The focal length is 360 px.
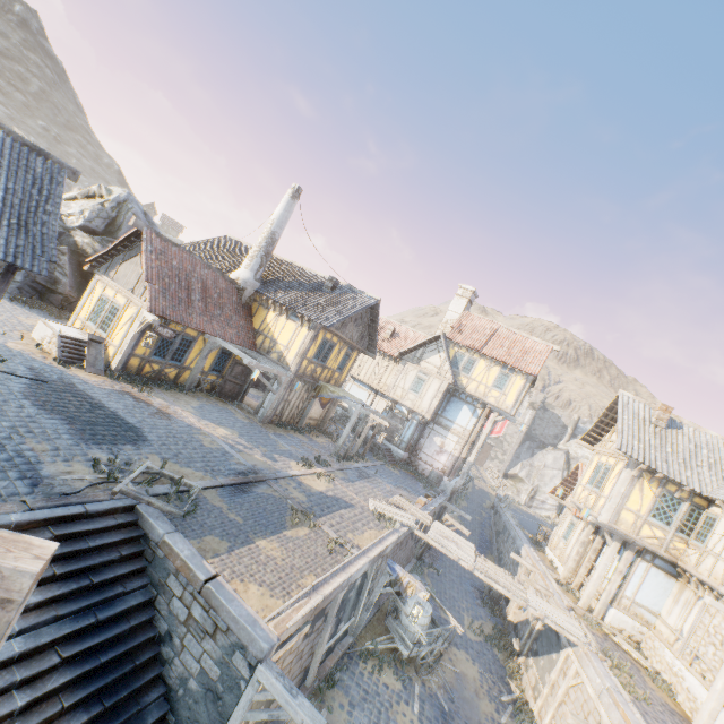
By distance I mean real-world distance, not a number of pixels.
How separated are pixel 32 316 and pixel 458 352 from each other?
24.2 m

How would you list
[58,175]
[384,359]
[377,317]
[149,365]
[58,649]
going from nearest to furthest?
[58,649]
[58,175]
[149,365]
[377,317]
[384,359]

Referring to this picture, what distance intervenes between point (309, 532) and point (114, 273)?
1343 centimetres

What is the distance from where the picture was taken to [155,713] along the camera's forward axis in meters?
6.38

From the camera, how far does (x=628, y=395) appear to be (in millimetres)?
17797

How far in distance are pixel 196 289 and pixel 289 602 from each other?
13.7 m

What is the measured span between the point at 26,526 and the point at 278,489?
22.5 ft

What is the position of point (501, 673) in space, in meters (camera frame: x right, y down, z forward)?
(5.66, 12.63, 14.67)

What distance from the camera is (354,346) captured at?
900 inches

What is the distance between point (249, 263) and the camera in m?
19.9

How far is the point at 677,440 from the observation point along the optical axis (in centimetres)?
1633

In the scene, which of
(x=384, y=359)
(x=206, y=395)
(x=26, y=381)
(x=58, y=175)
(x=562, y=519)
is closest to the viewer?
(x=26, y=381)

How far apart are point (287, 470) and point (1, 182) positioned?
39.8 feet

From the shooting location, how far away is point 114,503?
7.45 meters

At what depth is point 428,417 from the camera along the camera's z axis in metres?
25.9

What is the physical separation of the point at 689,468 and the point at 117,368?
23.8m

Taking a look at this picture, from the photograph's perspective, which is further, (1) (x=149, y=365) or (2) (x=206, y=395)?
(2) (x=206, y=395)

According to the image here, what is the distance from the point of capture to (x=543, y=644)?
14.9 meters

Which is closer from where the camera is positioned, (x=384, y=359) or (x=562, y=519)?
(x=562, y=519)

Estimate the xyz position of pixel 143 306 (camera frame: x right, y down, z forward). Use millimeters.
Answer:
(-8371, -2141, 13844)

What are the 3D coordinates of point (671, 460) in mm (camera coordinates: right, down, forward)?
(13201, 4223, 15445)

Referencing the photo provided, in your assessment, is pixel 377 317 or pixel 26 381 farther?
pixel 377 317

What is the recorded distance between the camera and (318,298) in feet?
66.2
